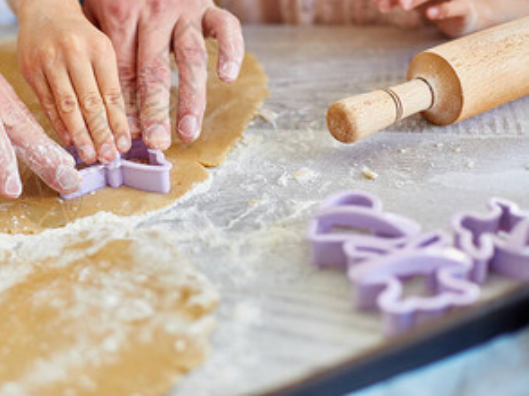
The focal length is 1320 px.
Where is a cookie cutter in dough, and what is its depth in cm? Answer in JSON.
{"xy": [126, 171], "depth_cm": 89.2}
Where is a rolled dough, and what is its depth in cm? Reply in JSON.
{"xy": [42, 204], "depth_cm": 88.1}
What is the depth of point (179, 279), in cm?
78.7
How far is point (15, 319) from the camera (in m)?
0.766
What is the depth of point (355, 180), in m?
0.884
